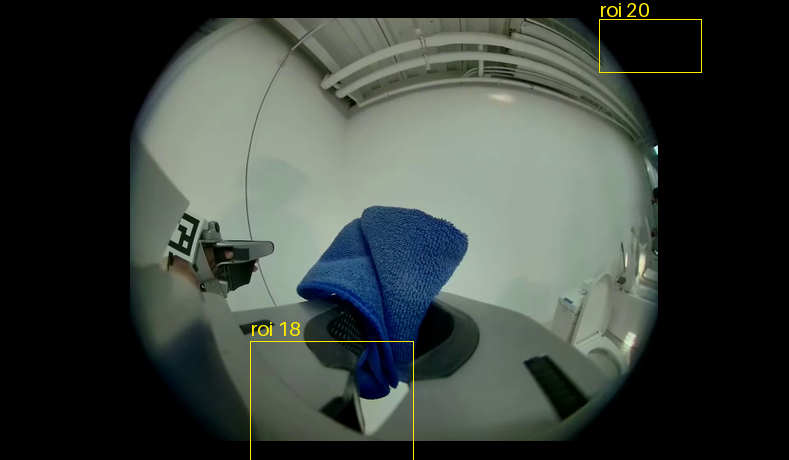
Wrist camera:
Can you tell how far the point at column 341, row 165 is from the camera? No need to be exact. 103 cm from the camera.
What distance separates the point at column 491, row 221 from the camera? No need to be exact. That's 70 cm.
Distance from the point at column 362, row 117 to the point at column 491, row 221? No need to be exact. About 152 cm apart.
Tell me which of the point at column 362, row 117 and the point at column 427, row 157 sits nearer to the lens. Should be the point at column 427, row 157.
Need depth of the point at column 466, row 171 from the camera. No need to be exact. I'd say 75 cm.
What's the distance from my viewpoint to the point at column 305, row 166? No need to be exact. Depth: 67 cm.
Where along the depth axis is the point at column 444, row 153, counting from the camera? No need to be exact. 80 cm.
